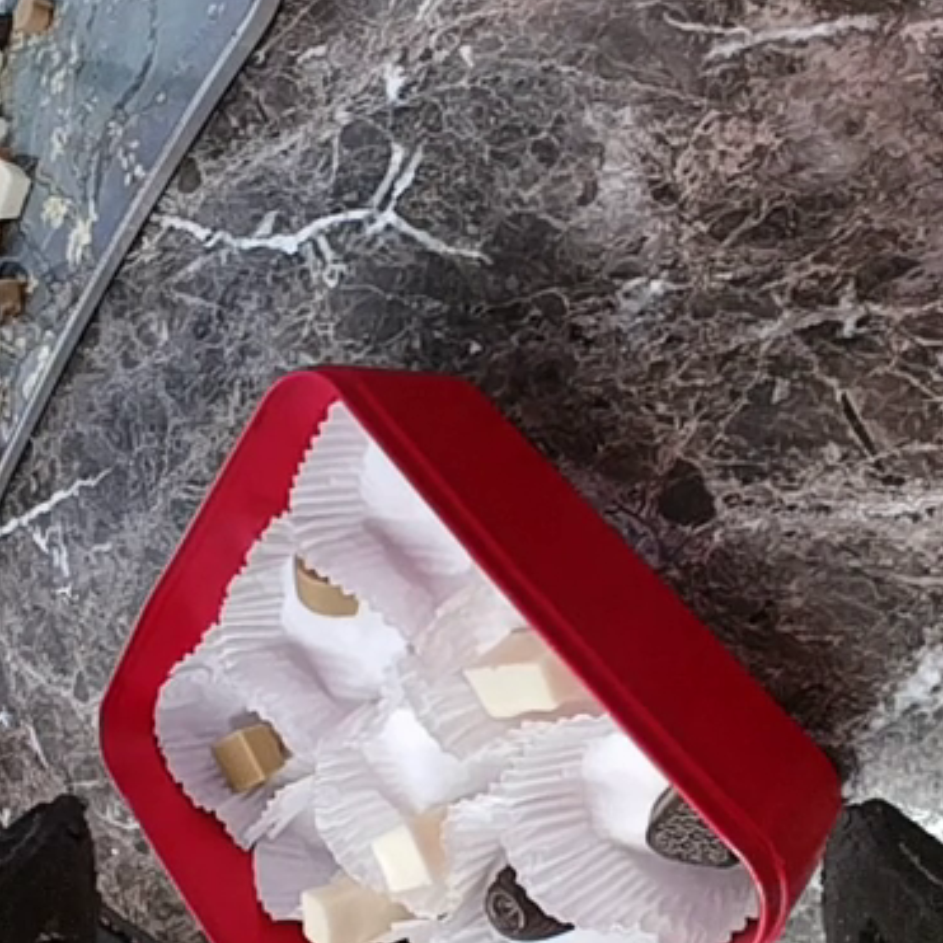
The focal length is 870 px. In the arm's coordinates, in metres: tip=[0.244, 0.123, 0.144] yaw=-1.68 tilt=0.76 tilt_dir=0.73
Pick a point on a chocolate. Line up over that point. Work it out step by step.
Chocolate: pixel (517, 916)
Going straight down, the gripper lands at: (777, 643)
Gap right in the picture ~ -0.066 m
Gap up in the picture ~ -0.087 m
Picture right, in the arm's axes = (cos(yaw), sin(yaw)) = (cos(-1.68), sin(-1.68)) = (-0.109, -0.994)
Picture up, in the arm's axes = (-sin(yaw), cos(yaw)) = (0.994, -0.109)
Move = gap right * picture right + gap up * picture up = -0.066 * (-0.109, -0.994) + (-0.087) * (0.994, -0.109) = (-0.079, 0.075) m
Goal = tip + move = (0.244, 0.123) + (-0.079, 0.075) = (0.165, 0.198) m
Distance to move = sqrt((-0.079)**2 + 0.075**2) = 0.109 m
Lined up before moving (within 0.02 m)? 0.109 >= 0.02, so no
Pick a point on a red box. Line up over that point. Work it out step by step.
Red box: pixel (743, 763)
Going straight down, the gripper lands at: (777, 643)
Gap right in the picture ~ 0.004 m
Gap up in the picture ~ -0.019 m
Picture right, in the arm's axes = (cos(yaw), sin(yaw)) = (cos(-1.68), sin(-1.68)) = (-0.109, -0.994)
Picture up, in the arm's axes = (-sin(yaw), cos(yaw)) = (0.994, -0.109)
Move = gap right * picture right + gap up * picture up = 0.004 * (-0.109, -0.994) + (-0.019) * (0.994, -0.109) = (-0.019, -0.002) m
Goal = tip + move = (0.244, 0.123) + (-0.019, -0.002) = (0.225, 0.121) m
Distance to move = sqrt((-0.019)**2 + (-0.002)**2) = 0.019 m
Lined up before moving (within 0.02 m)? 0.019 < 0.02, so yes
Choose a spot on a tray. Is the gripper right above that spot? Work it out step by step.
Tray: pixel (110, 92)
Going straight down, the gripper lands at: (777, 643)
Gap right in the picture ~ -0.301 m
Gap up in the picture ~ 0.223 m
Picture right, in the arm's axes = (cos(yaw), sin(yaw)) = (cos(-1.68), sin(-1.68)) = (-0.109, -0.994)
Picture up, in the arm's axes = (-sin(yaw), cos(yaw)) = (0.994, -0.109)
Move = gap right * picture right + gap up * picture up = -0.301 * (-0.109, -0.994) + 0.223 * (0.994, -0.109) = (0.254, 0.275) m
Goal = tip + move = (0.244, 0.123) + (0.254, 0.275) = (0.498, 0.398) m
Distance to move = sqrt(0.254**2 + 0.275**2) = 0.374 m
Lined up (within 0.02 m)? 0.374 >= 0.02, so no
